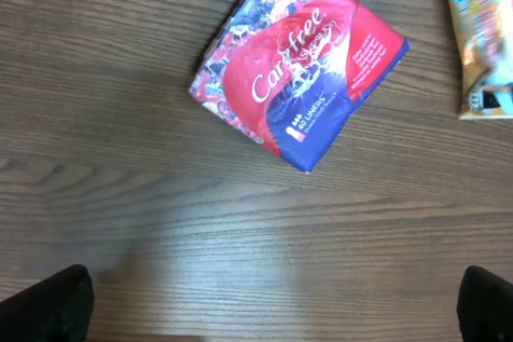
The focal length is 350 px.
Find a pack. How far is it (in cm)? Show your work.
Pixel: (305, 51)
Edge pixels: (231, 14), (354, 110)
Span in the image = √((354 - 231)² + (110 - 14)²) = 156 px
Actual span ≈ 11.6 cm
Distance = focal length × actual span / span in the image = 350 × 11.6 / 156 = 26.0 cm
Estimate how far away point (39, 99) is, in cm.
29.5
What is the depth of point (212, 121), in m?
0.319
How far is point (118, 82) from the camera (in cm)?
29.9
